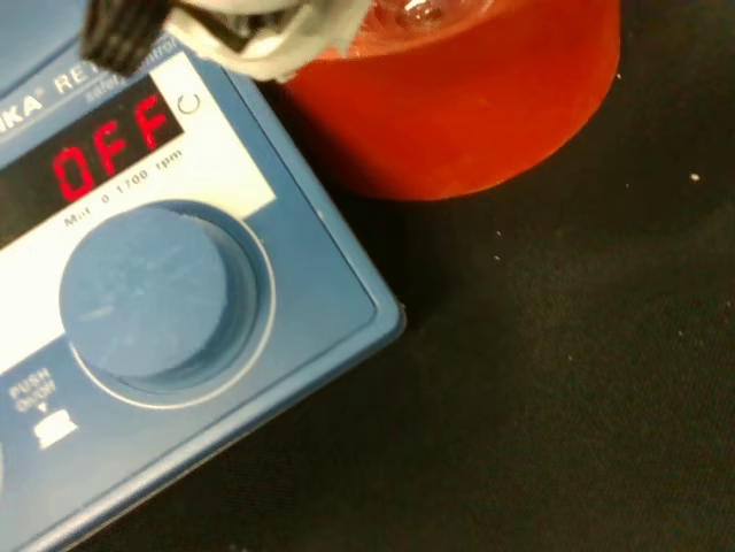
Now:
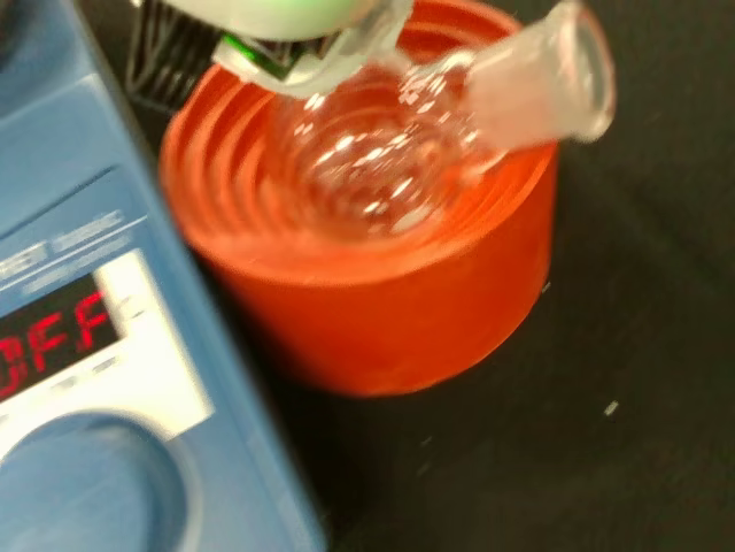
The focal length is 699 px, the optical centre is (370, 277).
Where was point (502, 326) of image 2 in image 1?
[572, 111]
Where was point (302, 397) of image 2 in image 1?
[370, 210]
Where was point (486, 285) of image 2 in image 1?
[551, 52]
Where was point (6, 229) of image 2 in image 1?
[62, 43]
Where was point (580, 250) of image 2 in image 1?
[654, 32]
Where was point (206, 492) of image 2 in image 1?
[280, 268]
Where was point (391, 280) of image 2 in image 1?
[447, 40]
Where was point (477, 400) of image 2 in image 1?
[550, 191]
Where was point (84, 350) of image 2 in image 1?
[148, 147]
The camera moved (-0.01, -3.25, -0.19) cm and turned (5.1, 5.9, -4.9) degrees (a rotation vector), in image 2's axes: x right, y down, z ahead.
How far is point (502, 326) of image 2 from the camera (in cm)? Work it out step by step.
Match in image 1: (572, 111)
Lens distortion: small
Corrected for the turn = (572, 111) rotated by (-5.1, -5.9, 4.9) degrees = (504, 193)
Shift in y = 193 - 326 = -133 px
Pixels from centre = 193 - 277 = -84 px
Depth = (focal length × move down - pixels from centre × move ahead) / shift = (699 × (-3.25) - (-84) × (-0.19)) / (-133) = (-2271.75 - 15.96) / (-133) = -2287.71 / (-133) = 17.2 cm
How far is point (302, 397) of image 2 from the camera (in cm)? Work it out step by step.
Match in image 1: (370, 210)
Lens distortion: small
Corrected for the turn = (370, 210) rotated by (-5.1, -5.9, 4.9) degrees = (301, 269)
Shift in y = 269 - 397 = -128 px
Pixels from centre = 269 - 277 = -8 px
Depth = (focal length × move down - pixels from centre × move ahead) / shift = (699 × (-3.25) - (-8) × (-0.19)) / (-128) = (-2271.75 - 1.52) / (-128) = -2273.27 / (-128) = 17.8 cm
